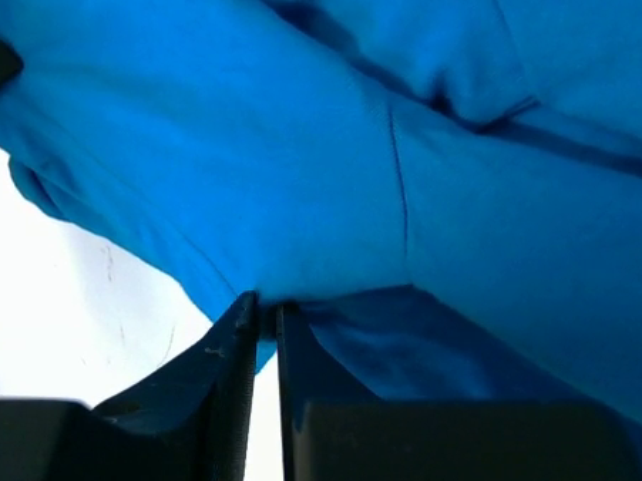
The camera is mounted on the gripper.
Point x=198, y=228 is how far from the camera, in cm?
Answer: That's 16.9 cm.
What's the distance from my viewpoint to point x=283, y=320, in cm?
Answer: It's roughly 12.4 cm from the lens.
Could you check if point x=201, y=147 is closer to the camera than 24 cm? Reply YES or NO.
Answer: YES
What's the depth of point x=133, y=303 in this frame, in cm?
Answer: It's roughly 26.4 cm from the lens.
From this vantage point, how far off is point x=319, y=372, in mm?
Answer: 92 mm.
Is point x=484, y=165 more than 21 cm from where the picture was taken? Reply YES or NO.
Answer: NO
